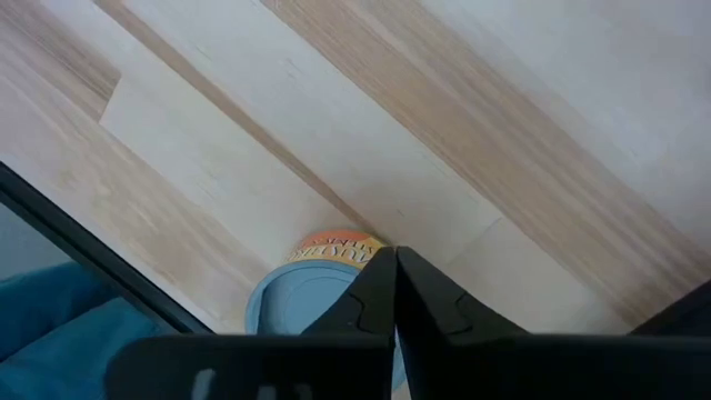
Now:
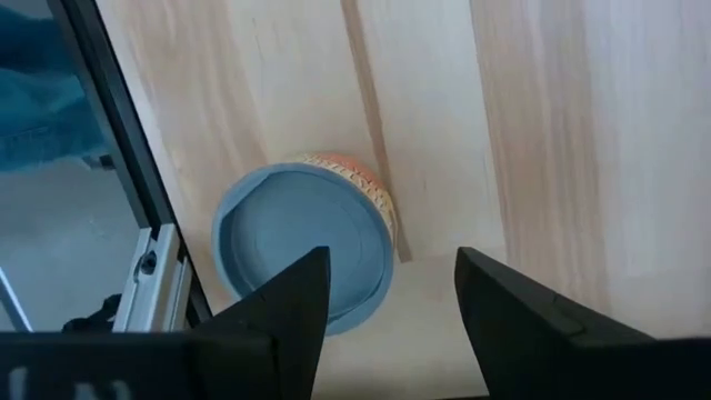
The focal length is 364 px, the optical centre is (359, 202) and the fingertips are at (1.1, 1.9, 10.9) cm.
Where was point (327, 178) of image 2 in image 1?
[303, 267]
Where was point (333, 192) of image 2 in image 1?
[318, 273]
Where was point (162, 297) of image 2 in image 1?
out of view
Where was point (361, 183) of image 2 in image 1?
[335, 251]
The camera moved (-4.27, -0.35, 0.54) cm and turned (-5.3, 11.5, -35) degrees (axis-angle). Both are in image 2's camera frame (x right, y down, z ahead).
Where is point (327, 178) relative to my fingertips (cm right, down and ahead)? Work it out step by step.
In image 1: (303, 267)
Lens distortion: small
With the camera's turn undone = (303, 267) rotated by (5.3, -11.5, 35) degrees = (211, 169)
Shift in x = 211 - 327 = -116 px
Pixels from centre = 211 - 359 = -148 px
Depth = (focal length * move right - pixels from centre * move ahead) / shift = (364 * (-4.27) - (-148) * 0.54) / (-116) = (-1554.28 - (-79.92)) / (-116) = -1474.36 / (-116) = 12.7 cm
Right of the camera = (x - centre x) * depth / focal length = (327 - 359) * 12.7 / 364 = -1.1 cm
Down from the camera = (y - centre y) * depth / focal length = (178 - 202) * 12.7 / 364 = -0.8 cm
Offset = (right, down, depth) - fingertips = (-1.1, -0.8, 12.7) - (1.1, 1.9, 10.9) = (-2.2, -2.7, 1.8) cm
Would the fingertips close on that exact spot? no
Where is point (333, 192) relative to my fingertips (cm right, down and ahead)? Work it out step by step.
In image 1: (318, 273)
Lens distortion: small
With the camera's turn undone = (318, 273) rotated by (5.3, -11.5, 35) degrees = (221, 183)
Shift in x = 221 - 333 = -112 px
Pixels from centre = 221 - 359 = -138 px
Depth = (focal length * move right - pixels from centre * move ahead) / shift = (364 * (-4.27) - (-138) * 0.54) / (-112) = (-1554.28 - (-74.52)) / (-112) = -1479.76 / (-112) = 13.2 cm
Right of the camera = (x - centre x) * depth / focal length = (333 - 359) * 13.2 / 364 = -0.9 cm
Down from the camera = (y - centre y) * depth / focal length = (192 - 202) * 13.2 / 364 = -0.4 cm
Offset = (right, down, depth) - fingertips = (-0.9, -0.4, 13.2) - (1.1, 1.9, 10.9) = (-2.0, -2.3, 2.3) cm
Would the fingertips close on that exact spot? no
